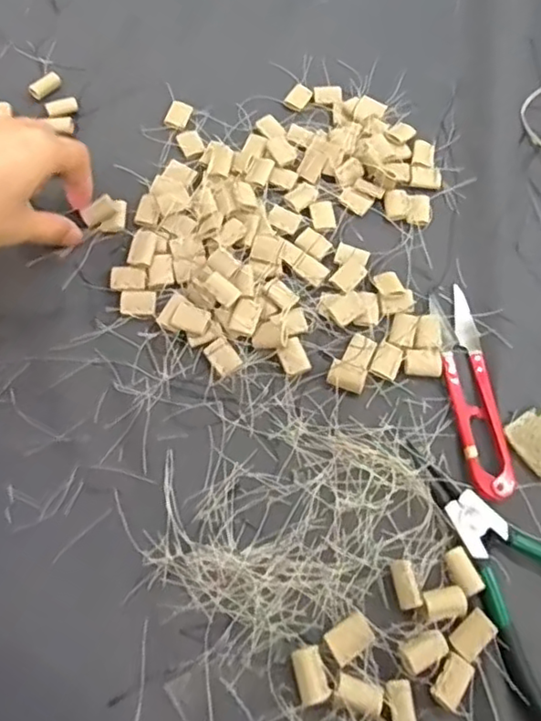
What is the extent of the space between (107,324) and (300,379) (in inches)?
4.44

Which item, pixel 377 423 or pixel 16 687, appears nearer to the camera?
pixel 16 687

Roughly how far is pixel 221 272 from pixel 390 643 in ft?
0.660

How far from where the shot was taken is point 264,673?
302mm

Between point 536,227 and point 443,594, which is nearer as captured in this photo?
point 443,594

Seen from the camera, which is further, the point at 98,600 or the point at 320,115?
the point at 320,115

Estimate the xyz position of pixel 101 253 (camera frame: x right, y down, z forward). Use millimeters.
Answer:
(-101, -66, 369)

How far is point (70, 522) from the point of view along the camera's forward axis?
1.049 feet

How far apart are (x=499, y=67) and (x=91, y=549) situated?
412 millimetres

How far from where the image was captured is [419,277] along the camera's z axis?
37.5 cm

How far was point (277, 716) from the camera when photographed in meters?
0.298

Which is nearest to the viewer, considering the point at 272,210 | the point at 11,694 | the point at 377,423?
the point at 11,694

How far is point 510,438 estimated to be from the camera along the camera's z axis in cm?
34.2

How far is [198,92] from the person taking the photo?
410 millimetres

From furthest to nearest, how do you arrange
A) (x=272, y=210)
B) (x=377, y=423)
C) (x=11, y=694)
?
(x=272, y=210)
(x=377, y=423)
(x=11, y=694)

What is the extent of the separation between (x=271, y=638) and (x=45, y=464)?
13.6 cm

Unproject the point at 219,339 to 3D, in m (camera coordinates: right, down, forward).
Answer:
(-0.028, -0.014, 0.350)

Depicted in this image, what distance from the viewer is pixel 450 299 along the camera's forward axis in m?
0.371

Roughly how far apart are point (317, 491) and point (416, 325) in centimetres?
10.7

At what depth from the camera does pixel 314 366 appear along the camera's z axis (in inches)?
13.83

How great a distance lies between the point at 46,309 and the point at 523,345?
0.273 meters

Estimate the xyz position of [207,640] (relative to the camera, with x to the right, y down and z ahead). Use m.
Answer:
(-0.028, 0.122, 0.306)

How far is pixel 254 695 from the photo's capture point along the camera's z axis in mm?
300
